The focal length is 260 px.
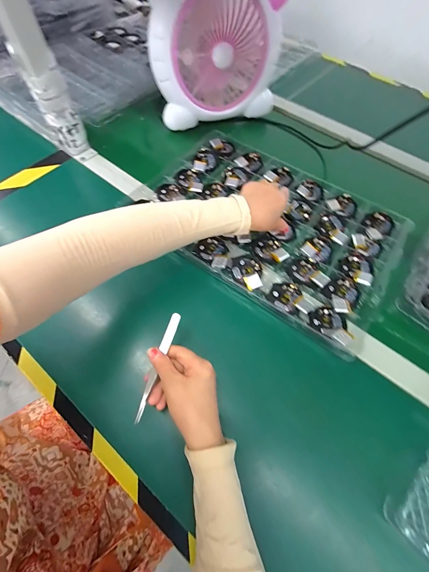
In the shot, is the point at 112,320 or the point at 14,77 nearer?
the point at 112,320

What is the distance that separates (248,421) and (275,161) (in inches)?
19.97

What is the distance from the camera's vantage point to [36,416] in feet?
1.542

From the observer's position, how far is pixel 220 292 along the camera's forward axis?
1.425 ft

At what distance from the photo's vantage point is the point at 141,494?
28.7 cm

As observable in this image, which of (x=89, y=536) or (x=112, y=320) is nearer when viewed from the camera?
(x=89, y=536)

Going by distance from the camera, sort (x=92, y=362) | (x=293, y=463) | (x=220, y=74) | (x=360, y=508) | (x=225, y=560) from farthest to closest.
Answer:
(x=220, y=74) > (x=92, y=362) > (x=293, y=463) > (x=360, y=508) > (x=225, y=560)

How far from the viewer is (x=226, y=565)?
219 mm

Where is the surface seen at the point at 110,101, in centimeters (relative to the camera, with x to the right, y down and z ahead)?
(-23.9, -42.6, 60.3)

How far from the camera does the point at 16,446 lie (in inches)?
9.23

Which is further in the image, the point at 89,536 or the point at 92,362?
the point at 92,362

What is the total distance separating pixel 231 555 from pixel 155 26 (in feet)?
2.435

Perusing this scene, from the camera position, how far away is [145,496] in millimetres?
286

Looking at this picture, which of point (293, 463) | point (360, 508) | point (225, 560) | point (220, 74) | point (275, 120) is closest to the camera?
point (225, 560)

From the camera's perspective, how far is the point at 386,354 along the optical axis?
365 millimetres

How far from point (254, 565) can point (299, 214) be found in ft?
1.530

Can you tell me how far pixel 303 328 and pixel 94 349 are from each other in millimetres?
360

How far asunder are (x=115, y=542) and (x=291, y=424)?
0.999 feet

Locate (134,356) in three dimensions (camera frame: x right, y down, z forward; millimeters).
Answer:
(-147, 129, 478)

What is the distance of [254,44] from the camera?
1.682 feet

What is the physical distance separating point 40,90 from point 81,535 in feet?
2.205

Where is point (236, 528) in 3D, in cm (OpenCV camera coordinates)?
(1.9, 21.1, 22.8)

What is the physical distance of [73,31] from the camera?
0.748 m
